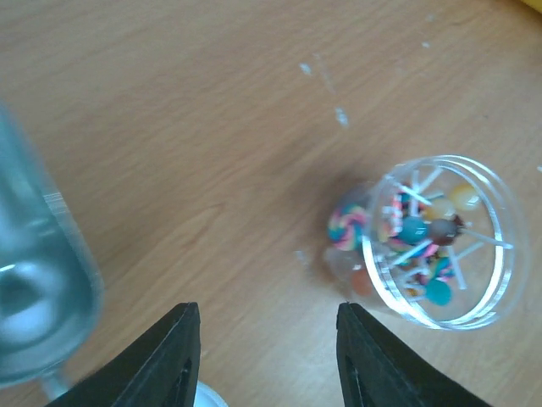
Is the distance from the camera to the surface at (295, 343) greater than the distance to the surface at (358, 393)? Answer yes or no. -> yes
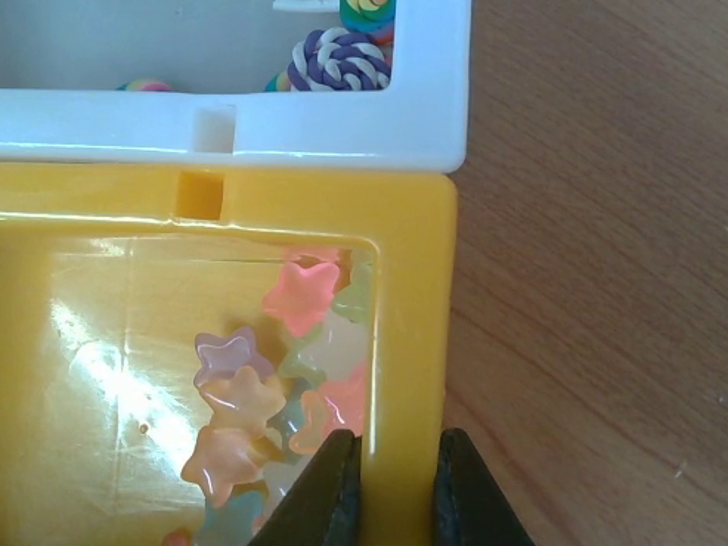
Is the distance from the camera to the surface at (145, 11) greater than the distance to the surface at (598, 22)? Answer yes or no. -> yes
